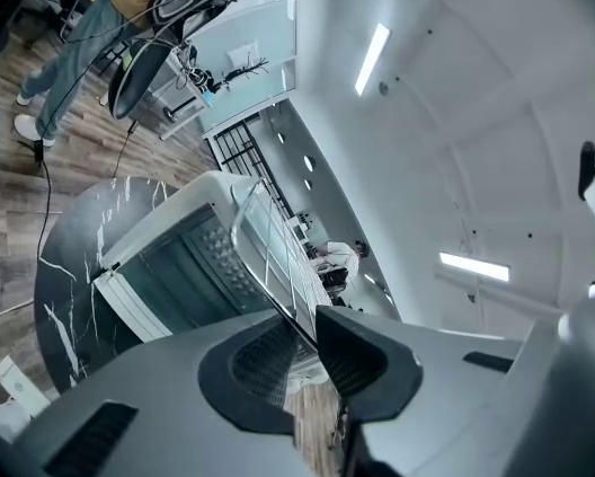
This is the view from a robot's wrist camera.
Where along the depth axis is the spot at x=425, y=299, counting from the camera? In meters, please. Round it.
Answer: 3.59 m
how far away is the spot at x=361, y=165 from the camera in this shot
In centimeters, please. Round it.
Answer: 321 cm
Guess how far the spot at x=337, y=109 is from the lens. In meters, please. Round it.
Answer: 3.03 m
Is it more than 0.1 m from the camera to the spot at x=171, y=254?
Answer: yep
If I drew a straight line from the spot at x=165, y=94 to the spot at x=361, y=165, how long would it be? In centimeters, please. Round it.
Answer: 374 cm
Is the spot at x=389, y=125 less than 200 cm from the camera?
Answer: nope
